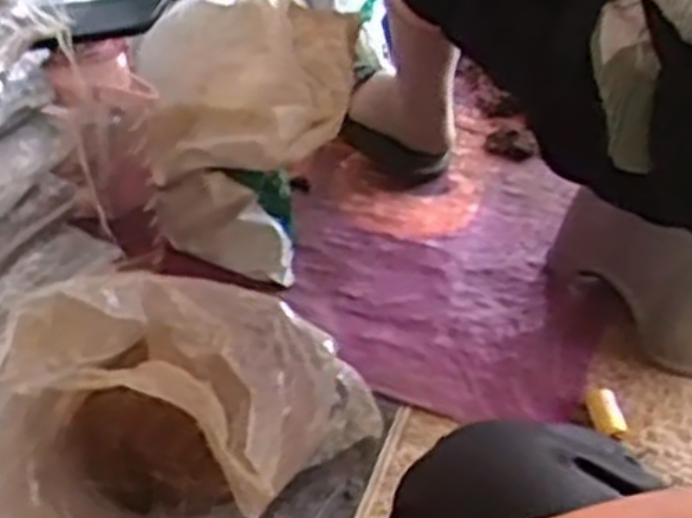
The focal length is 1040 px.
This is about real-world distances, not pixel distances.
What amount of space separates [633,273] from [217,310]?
0.424 m

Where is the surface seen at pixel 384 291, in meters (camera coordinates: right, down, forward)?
(0.039, 0.034, 1.087)

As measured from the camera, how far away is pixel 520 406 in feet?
3.224

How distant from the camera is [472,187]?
3.936 ft

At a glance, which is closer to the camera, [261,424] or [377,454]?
[261,424]

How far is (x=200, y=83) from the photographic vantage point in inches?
42.80

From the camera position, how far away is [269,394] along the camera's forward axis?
784 millimetres

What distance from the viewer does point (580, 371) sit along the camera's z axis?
102.1 cm

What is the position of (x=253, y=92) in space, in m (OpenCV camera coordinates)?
(-0.094, -0.166, 1.035)

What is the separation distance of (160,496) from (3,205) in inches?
11.18

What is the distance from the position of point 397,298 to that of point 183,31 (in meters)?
0.368

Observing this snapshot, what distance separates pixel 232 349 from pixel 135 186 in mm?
331

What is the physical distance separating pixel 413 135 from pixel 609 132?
50.2 centimetres

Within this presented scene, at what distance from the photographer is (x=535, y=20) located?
87.7 cm

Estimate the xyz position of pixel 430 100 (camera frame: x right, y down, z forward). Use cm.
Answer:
(9.8, -18.8, 125.0)

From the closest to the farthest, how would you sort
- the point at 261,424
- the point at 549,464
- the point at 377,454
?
the point at 549,464, the point at 261,424, the point at 377,454

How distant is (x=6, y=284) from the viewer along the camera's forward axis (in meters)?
0.917

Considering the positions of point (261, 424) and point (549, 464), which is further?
point (261, 424)

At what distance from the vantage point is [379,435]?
0.964m

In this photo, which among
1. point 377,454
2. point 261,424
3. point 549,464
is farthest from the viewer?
point 377,454

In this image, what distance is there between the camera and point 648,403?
3.257 ft

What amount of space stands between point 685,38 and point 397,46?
1.421ft
